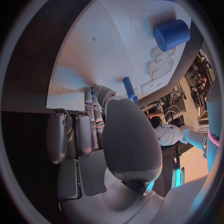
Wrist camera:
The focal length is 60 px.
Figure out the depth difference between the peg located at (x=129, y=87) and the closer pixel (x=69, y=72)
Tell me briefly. Compared with pixel (x=69, y=72), the peg located at (x=129, y=87) is farther from the lens by 1.5in.
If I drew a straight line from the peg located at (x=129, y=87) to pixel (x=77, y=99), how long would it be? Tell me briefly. Between the peg located at (x=129, y=87) and pixel (x=77, y=99), the distance is 5.5in.
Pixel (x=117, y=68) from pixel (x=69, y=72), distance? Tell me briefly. The actual distance between pixel (x=117, y=68) and pixel (x=69, y=72) is close to 3.5in.
